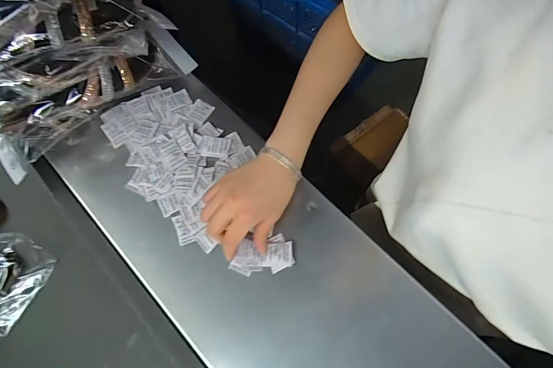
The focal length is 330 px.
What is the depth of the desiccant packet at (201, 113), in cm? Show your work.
Opposite edges: (205, 102), (193, 123)
Physical size ≈ 3.6 cm
Size in pixels = √((205 − 193)² + (123 − 102)²) = 24 px
Distance = focal length × physical size ÷ size in pixels = 330 × 3.6 ÷ 24 = 49.5 cm
